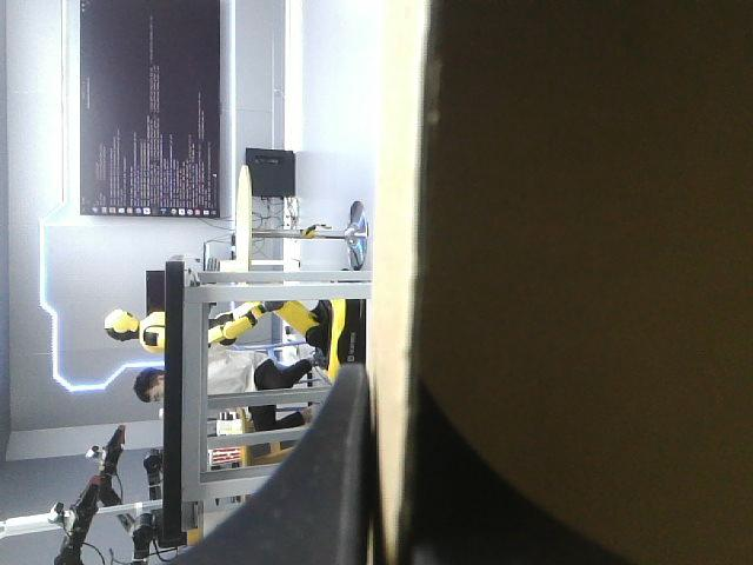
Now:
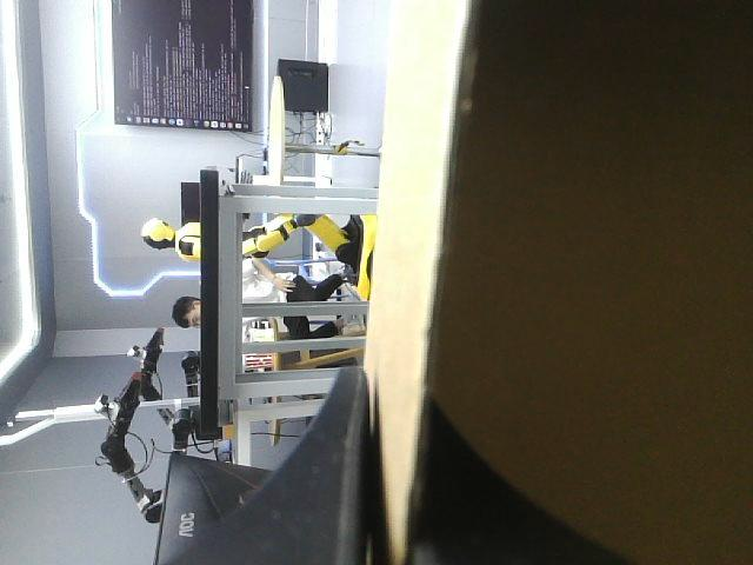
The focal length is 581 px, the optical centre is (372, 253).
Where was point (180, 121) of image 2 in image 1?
[147, 210]
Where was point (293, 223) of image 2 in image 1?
[261, 308]
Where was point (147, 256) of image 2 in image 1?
[110, 348]
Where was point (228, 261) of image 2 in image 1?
[193, 351]
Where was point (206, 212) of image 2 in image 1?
[171, 302]
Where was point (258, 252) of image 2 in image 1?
[225, 339]
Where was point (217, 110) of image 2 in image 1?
[184, 197]
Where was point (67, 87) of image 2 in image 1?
[32, 180]
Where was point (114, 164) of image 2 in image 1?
[78, 254]
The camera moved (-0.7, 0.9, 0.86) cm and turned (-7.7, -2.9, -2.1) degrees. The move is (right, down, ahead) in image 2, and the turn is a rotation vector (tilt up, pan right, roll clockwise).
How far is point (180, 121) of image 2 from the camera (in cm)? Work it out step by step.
In image 1: (147, 210)
Lens distortion: small
Without the rotation = (147, 210) rotated by (7.7, 2.9, 2.1) degrees = (179, 124)
Shift in y = 124 − 121 = 3 px, too small to triangulate
Depth by eye ≈ 316.2 cm
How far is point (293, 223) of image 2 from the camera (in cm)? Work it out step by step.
In image 1: (261, 308)
Lens distortion: small
Without the rotation = (261, 308) rotated by (7.7, 2.9, 2.1) degrees = (291, 226)
Shift in y = 226 − 223 = 3 px, too small to triangulate
Depth by eye ≈ 219.2 cm
